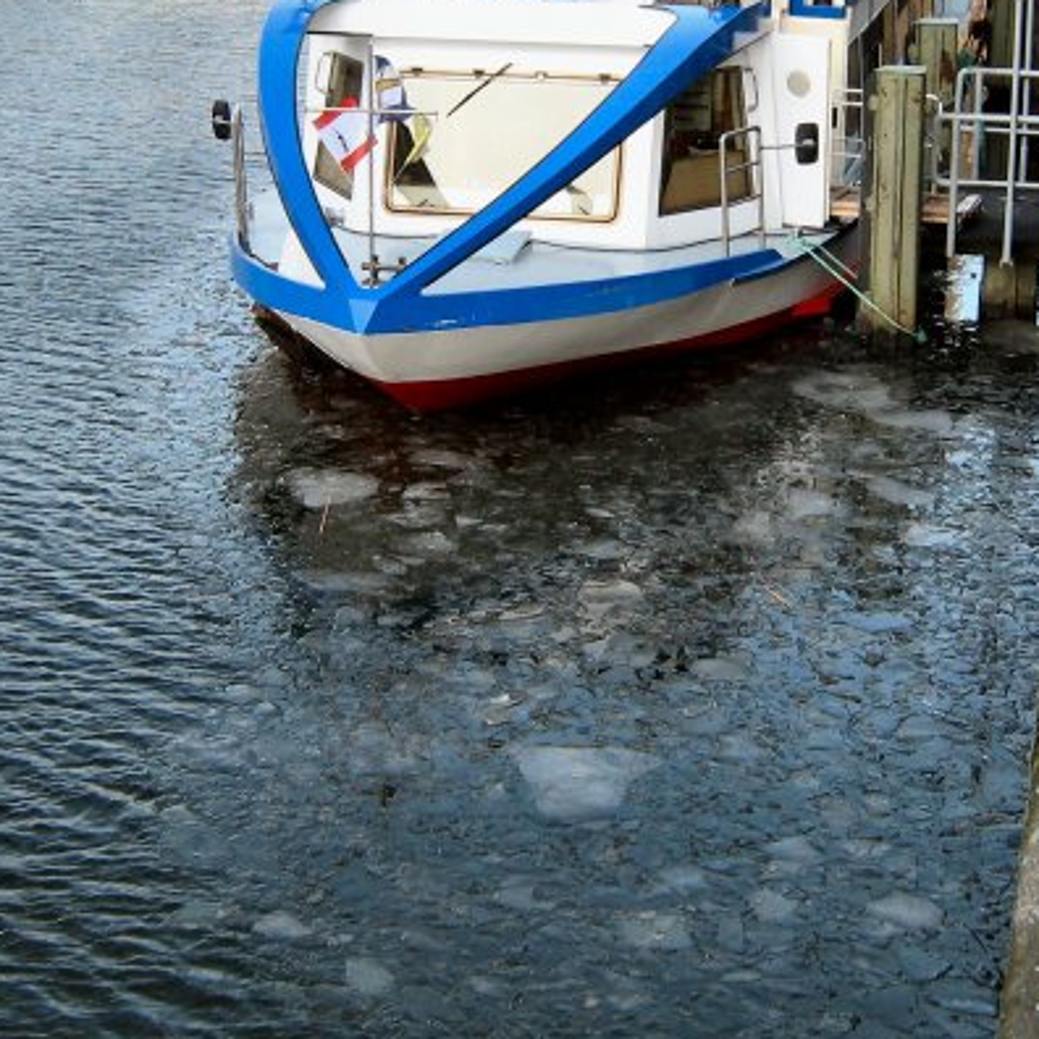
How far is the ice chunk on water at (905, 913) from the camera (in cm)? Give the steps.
Edge pixels: (868, 904), (942, 920)
Physical span ~ 29.4 cm
Apparent span = sqrt((942 - 868)**2 + (920 - 904)**2) = 76 px
Focal length ~ 2610 px
Distance = focal length * physical span / apparent span = 2610 * 29.4 / 76 = 1009.7 cm
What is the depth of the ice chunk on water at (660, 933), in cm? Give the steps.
Edge pixels: (618, 931), (690, 931)
Physical span ~ 27.2 cm
Apparent span = 690 - 618 = 72 px
Distance = focal length * physical span / apparent span = 2610 * 27.2 / 72 = 986.0 cm
